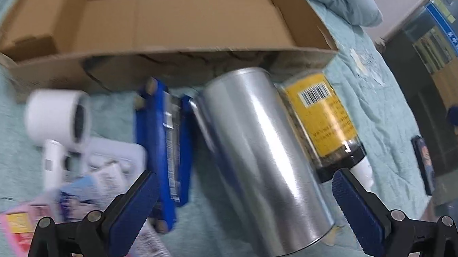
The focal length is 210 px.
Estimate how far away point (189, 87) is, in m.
0.257
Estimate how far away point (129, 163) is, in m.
0.174
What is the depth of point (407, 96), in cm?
211.7
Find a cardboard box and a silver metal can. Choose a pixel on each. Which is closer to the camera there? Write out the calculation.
Cardboard box: pixel (121, 8), depth: about 25.8 cm
Silver metal can: pixel (245, 123), depth: about 17.5 cm
Depths: 17.5 < 25.8
Answer: silver metal can
